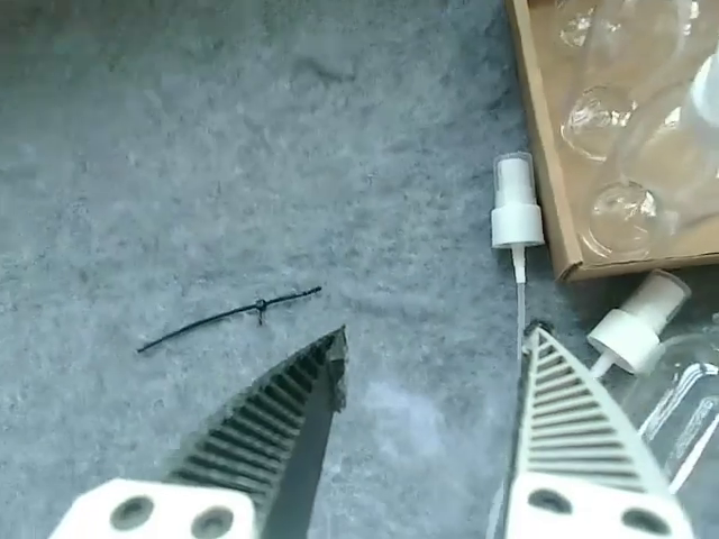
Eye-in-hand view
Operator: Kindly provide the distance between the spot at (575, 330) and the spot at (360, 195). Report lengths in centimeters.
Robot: 12.2 centimeters
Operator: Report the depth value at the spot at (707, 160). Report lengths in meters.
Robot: 0.226 meters
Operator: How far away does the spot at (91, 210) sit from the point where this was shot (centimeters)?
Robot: 30.3 centimeters
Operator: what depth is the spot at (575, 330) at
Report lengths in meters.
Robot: 0.229 meters
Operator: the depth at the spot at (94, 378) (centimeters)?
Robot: 28.4 centimeters
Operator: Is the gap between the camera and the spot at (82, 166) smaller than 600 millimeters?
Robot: yep
